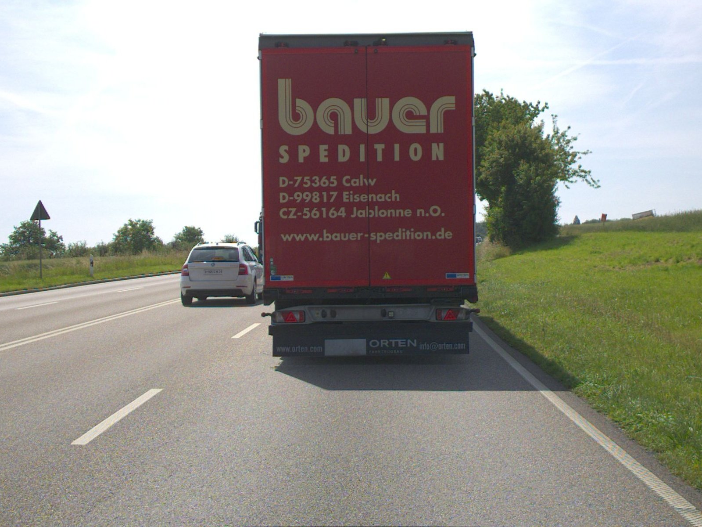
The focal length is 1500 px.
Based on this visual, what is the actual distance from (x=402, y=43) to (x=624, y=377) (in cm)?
506

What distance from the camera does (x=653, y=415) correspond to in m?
12.2

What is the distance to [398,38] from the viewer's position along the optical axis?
59.2 ft

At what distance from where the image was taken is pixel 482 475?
383 inches

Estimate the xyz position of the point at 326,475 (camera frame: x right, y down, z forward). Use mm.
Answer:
(-157, 1358, 9681)

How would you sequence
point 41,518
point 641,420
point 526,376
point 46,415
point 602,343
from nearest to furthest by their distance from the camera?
1. point 41,518
2. point 641,420
3. point 46,415
4. point 526,376
5. point 602,343

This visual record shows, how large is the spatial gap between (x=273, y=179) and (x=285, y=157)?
49 centimetres

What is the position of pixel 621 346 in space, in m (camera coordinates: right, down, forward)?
(3.48, 1.06, 19.36)

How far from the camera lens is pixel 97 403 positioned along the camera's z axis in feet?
46.1

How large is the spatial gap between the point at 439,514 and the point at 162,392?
6.94 meters

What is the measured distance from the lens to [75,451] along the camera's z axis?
10.9 metres

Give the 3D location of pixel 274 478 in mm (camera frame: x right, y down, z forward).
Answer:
(-484, 1347, 9520)

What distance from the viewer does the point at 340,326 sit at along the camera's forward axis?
19950mm

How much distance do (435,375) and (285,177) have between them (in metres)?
2.91

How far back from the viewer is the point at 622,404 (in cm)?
1328

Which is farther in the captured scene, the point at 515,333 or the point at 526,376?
the point at 515,333

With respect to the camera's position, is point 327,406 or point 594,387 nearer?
point 327,406

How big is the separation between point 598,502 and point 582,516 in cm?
52

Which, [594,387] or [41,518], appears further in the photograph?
[594,387]

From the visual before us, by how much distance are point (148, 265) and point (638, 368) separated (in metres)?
60.3

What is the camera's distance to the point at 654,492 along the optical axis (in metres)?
9.06

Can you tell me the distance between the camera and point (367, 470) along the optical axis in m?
9.93

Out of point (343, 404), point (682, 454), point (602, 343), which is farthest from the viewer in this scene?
point (602, 343)
